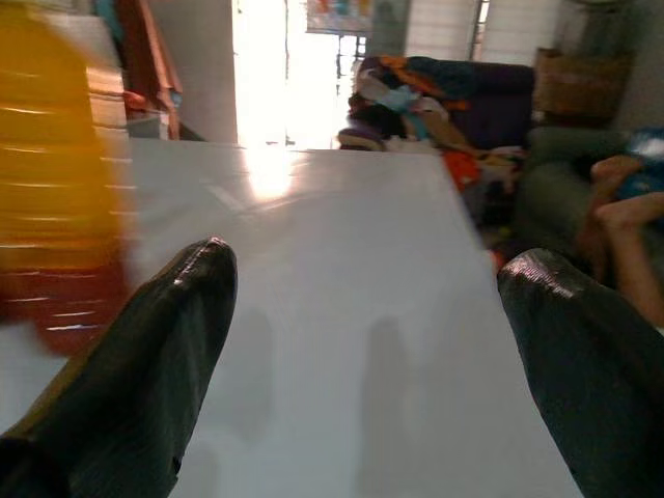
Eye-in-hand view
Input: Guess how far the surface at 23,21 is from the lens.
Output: 17.1 centimetres.
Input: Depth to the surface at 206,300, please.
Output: 8.1 centimetres.
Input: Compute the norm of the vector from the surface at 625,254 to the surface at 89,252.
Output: 120.4 centimetres.
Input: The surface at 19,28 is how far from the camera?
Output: 16.9 centimetres.
